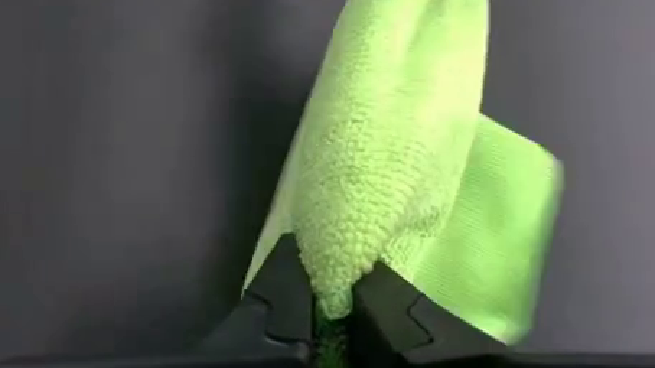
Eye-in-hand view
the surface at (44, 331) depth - 17.5 cm
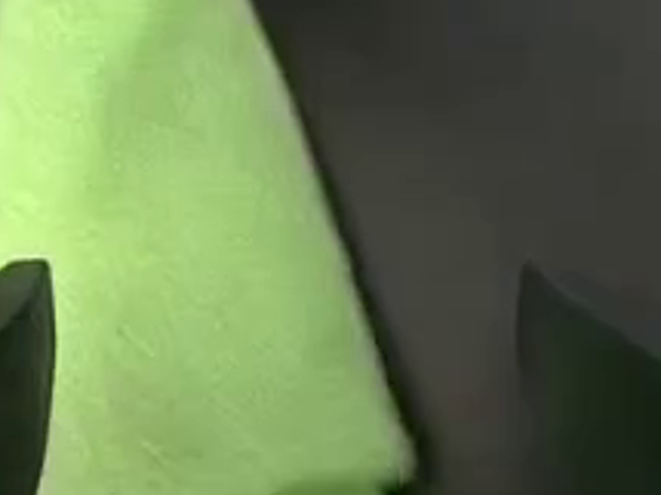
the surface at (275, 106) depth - 16.0 cm
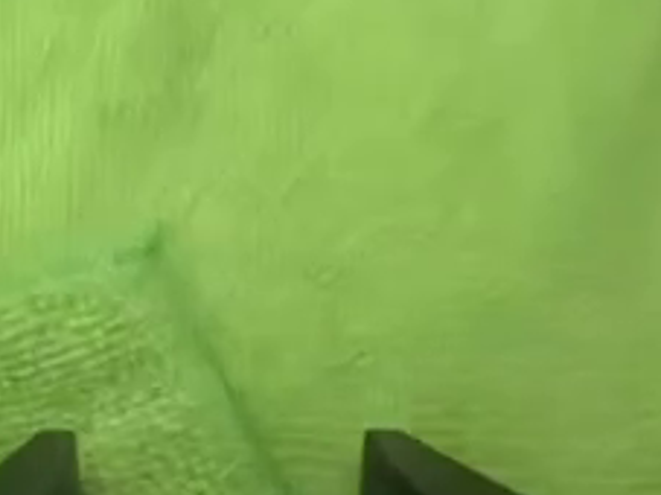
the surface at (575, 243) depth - 13.4 cm
